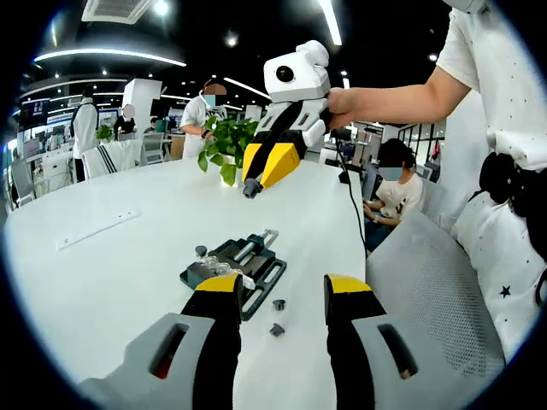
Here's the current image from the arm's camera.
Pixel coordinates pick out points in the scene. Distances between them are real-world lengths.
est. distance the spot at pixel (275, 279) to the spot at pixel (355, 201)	611mm
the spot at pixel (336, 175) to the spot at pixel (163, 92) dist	5674mm
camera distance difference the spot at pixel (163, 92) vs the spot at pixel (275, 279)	3685mm
